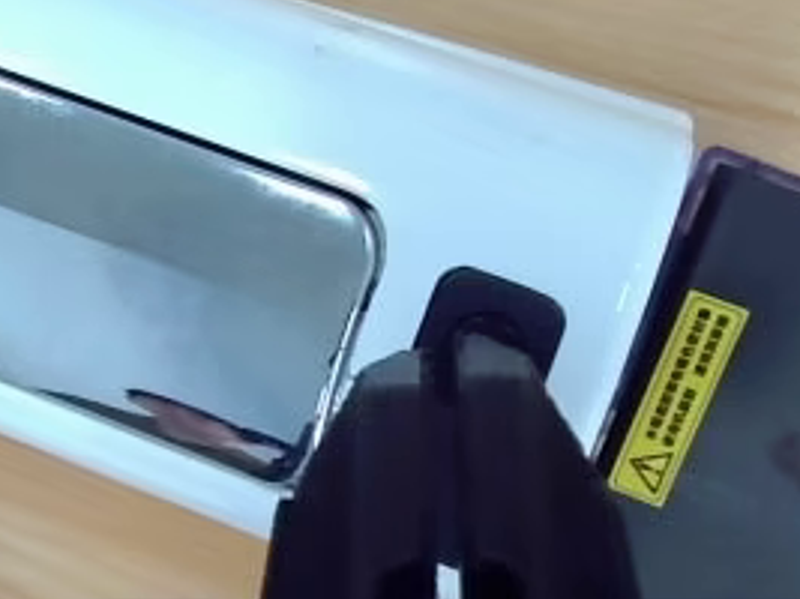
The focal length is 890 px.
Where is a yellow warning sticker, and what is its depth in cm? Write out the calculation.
Location: (678, 399)
Opposite edges: (634, 499), (720, 298)
Span in the image = √((720 − 634)² + (499 − 298)²) = 219 px
Actual span ≈ 4.5 cm
Distance from the camera = focal length × actual span ÷ span in the image = 890 × 4.5 ÷ 219 = 18.3 cm
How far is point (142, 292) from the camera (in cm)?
14.0
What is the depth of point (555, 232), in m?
0.135
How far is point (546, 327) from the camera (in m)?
0.132
